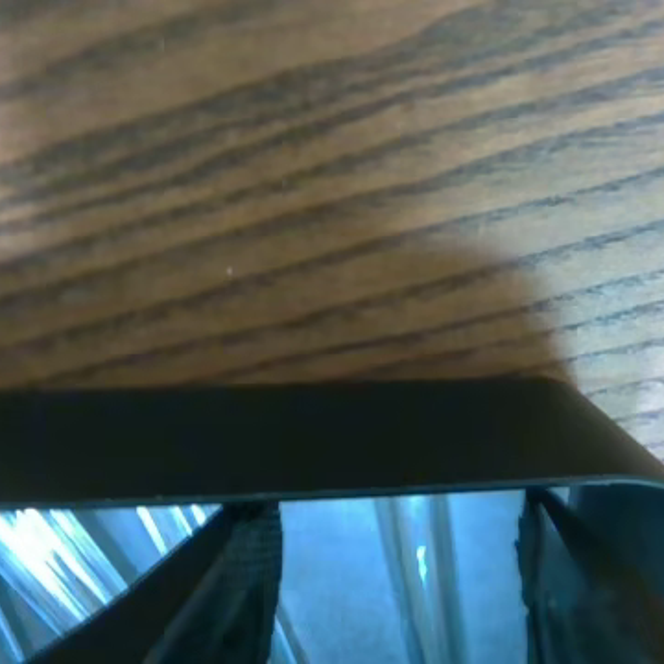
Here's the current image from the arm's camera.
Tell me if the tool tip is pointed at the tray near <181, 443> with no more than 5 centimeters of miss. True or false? True.
